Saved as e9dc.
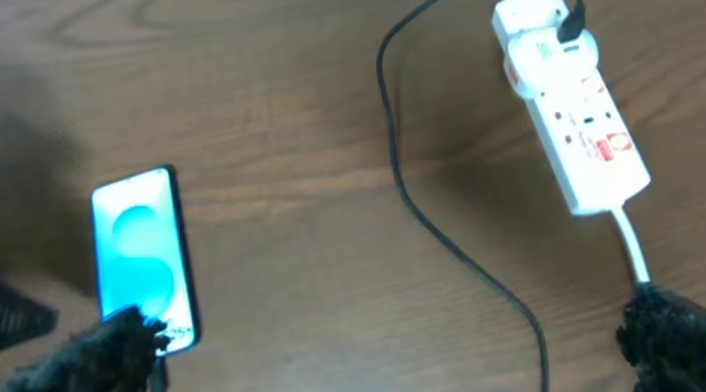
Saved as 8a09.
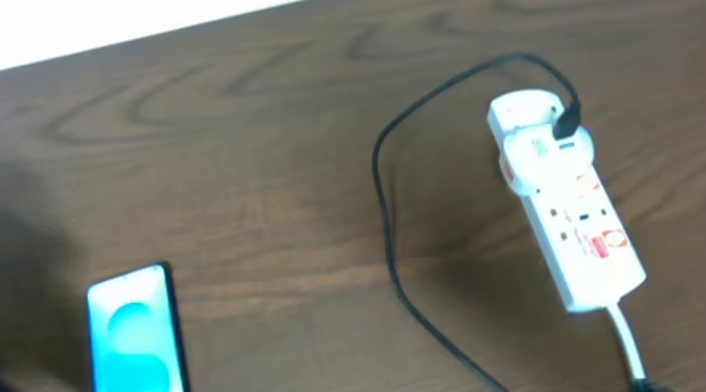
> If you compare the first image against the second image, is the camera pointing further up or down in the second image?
up
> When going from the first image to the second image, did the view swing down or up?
up
